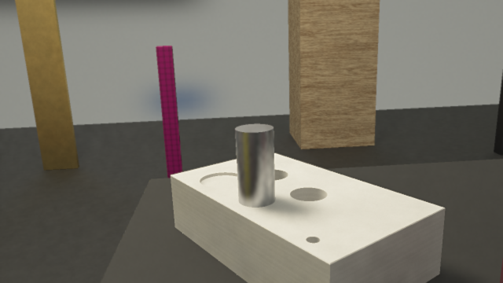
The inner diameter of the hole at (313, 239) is 0.009 m.
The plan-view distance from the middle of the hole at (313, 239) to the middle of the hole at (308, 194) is 0.076 m.
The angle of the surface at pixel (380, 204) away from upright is 90 degrees.
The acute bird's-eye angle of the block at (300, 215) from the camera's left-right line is 54 degrees.
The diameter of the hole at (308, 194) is 0.029 m.
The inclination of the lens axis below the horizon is 15 degrees.
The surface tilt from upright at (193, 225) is 0 degrees.
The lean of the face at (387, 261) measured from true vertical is 0 degrees.
